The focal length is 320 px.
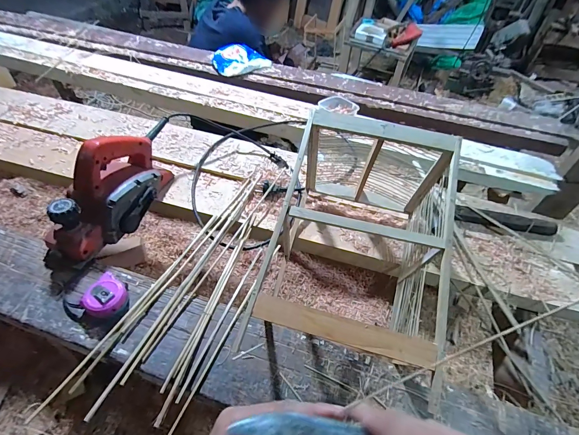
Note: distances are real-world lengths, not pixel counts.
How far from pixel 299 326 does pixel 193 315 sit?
0.214m

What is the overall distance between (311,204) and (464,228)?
1.055 feet

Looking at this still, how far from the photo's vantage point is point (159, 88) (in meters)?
0.964

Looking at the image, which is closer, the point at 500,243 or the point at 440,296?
the point at 440,296

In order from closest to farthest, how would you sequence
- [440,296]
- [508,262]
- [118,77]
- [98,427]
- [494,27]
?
[440,296]
[508,262]
[98,427]
[118,77]
[494,27]

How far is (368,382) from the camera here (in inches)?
17.36

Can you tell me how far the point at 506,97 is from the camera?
2192 millimetres

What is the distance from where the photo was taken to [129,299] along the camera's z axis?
1.639ft

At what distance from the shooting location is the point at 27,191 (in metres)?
1.191

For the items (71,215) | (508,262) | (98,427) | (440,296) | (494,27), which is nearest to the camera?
(440,296)

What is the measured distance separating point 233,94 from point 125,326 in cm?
71.4

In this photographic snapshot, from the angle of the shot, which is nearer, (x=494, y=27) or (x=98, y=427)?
(x=98, y=427)

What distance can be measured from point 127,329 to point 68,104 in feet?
2.343

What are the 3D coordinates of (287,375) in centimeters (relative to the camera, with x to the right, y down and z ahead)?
(-0.3, 22.0, 44.2)

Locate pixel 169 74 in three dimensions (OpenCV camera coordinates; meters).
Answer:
(-0.389, -0.460, 1.026)

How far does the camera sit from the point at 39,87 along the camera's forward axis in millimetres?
2211

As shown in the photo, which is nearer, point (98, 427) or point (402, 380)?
point (402, 380)

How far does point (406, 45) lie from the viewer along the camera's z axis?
1926 mm

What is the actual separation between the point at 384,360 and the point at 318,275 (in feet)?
1.949

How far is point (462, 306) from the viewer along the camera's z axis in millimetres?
1085

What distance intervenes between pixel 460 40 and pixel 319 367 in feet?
8.585

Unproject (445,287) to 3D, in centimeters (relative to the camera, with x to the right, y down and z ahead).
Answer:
(18.0, 8.1, 36.7)

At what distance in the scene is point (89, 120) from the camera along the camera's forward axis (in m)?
0.828
